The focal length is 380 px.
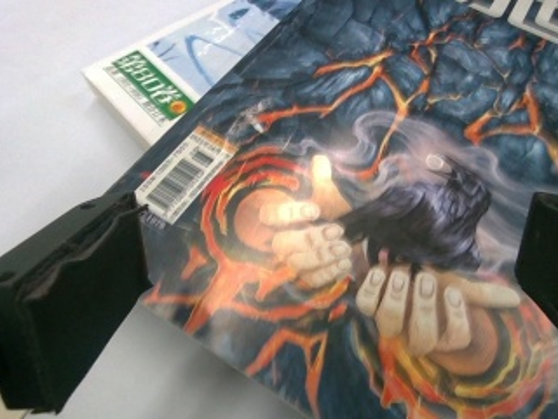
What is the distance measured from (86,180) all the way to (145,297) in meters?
0.08

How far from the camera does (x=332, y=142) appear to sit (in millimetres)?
150

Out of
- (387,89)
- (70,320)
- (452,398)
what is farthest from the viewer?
(387,89)

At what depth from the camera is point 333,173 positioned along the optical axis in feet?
0.47

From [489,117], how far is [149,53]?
159 mm

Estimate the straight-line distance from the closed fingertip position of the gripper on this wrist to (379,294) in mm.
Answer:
29

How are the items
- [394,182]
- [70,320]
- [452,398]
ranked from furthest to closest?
[394,182] > [452,398] > [70,320]

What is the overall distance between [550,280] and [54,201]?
17.8cm

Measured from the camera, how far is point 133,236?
3.22 inches

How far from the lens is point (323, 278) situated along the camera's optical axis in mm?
126

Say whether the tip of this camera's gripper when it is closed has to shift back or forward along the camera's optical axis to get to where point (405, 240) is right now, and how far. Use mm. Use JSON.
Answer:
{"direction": "forward", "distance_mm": 20}

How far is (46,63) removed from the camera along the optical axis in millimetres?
204

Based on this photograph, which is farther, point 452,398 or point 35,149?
point 35,149

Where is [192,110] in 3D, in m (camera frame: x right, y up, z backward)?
(-0.035, 0.040, -0.157)

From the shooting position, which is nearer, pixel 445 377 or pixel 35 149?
pixel 445 377

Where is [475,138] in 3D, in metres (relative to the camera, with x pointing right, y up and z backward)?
(0.082, 0.029, -0.151)

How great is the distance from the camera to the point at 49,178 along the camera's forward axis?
0.17 m

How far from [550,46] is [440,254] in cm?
13.5

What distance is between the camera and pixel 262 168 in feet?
0.47

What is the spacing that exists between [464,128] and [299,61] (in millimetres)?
78

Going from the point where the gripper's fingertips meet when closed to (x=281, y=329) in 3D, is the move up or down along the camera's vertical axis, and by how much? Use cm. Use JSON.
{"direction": "down", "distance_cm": 3.1}

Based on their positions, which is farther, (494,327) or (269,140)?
(269,140)

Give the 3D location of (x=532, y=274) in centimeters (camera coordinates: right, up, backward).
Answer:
(5.6, -1.4, -7.9)

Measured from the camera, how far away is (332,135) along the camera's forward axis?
0.15 m

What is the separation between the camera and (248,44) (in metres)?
0.19

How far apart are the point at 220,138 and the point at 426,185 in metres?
0.08

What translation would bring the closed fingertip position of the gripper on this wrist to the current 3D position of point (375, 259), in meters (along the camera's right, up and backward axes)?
(0.015, -0.011, -0.017)
